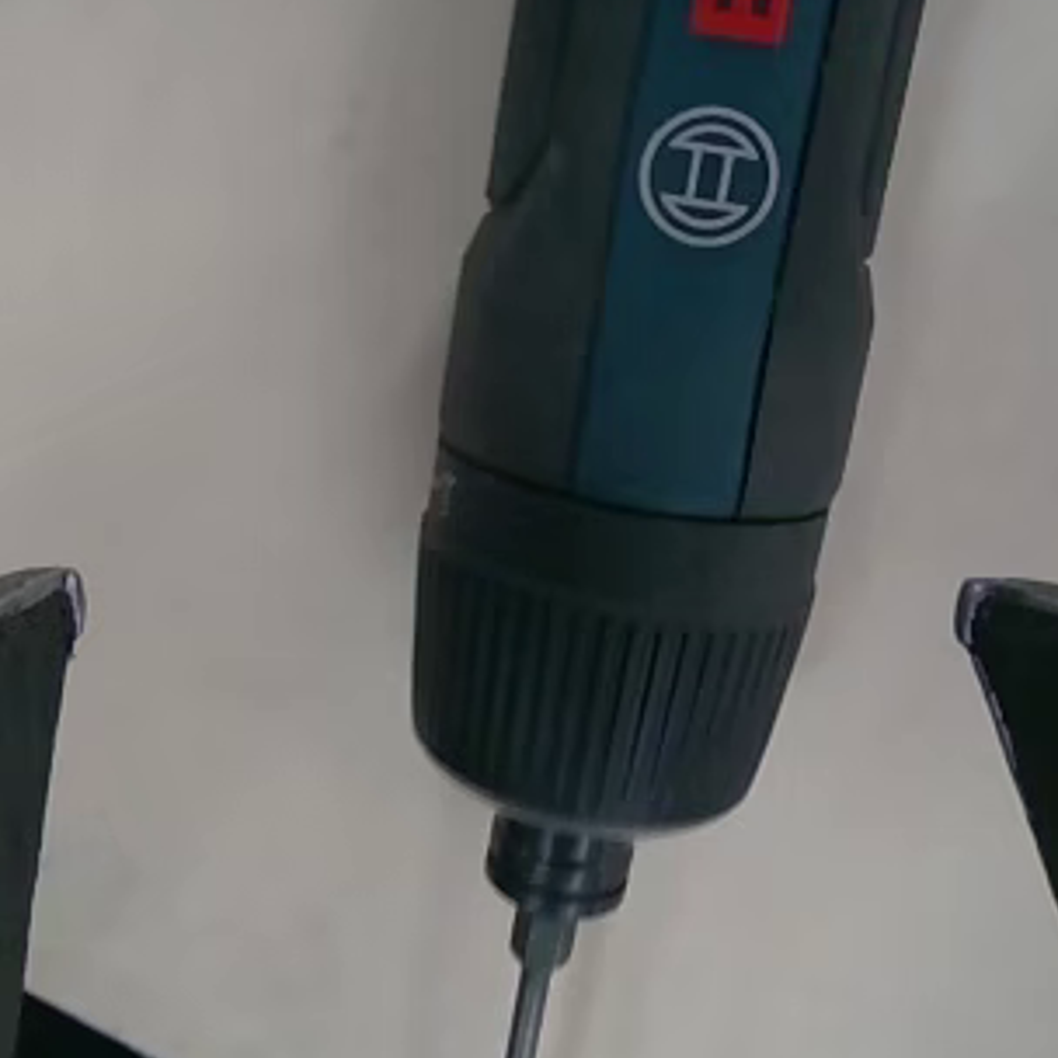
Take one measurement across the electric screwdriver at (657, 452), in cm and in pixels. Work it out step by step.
True size: about 3.8 cm
Endpoints: (444, 413), (837, 485)
Size in the image = sqrt((837 - 444)^2 + (485 - 413)^2) = 400 px
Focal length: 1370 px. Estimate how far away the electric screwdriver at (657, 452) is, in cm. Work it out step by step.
Depth = focal length * true size / size in the image = 1370 * 3.8 / 400 = 13.0 cm
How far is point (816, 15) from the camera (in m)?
0.11
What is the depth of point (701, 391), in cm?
12.0
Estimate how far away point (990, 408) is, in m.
0.15
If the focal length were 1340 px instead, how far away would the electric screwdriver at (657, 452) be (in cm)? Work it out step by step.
Depth = focal length * true size / size in the image = 1340 * 3.8 / 400 = 12.7 cm
